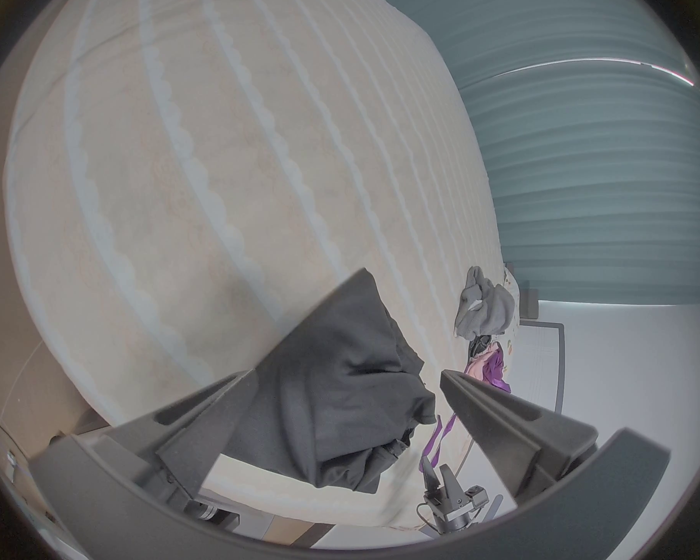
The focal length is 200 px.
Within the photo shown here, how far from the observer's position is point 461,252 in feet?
1.516

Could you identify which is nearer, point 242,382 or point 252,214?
point 242,382

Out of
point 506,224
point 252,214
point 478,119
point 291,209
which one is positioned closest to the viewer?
point 252,214

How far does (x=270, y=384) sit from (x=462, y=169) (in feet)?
2.291

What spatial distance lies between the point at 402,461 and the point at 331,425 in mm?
290

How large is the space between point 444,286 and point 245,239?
36.8 centimetres

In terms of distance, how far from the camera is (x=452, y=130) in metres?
0.497

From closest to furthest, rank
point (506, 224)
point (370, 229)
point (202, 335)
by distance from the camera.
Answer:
point (202, 335), point (370, 229), point (506, 224)

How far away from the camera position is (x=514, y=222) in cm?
117.0

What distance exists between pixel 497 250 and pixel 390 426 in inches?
42.87

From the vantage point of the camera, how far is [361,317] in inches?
7.90

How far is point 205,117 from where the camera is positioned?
0.107m

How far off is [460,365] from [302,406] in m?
0.516

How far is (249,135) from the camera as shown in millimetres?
133

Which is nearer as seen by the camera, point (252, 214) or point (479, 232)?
point (252, 214)

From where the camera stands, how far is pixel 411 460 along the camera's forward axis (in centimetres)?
33.9

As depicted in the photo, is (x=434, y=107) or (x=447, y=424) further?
(x=447, y=424)

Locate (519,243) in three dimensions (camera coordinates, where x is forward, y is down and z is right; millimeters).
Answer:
(1224, -275, 1294)

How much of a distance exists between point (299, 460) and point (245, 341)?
134mm

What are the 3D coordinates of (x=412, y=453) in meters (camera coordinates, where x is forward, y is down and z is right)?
(0.339, 0.377, 0.136)

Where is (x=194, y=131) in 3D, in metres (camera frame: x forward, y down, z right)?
(0.104, -0.112, -0.117)

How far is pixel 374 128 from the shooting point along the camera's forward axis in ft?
0.780

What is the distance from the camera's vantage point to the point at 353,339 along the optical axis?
19.4cm
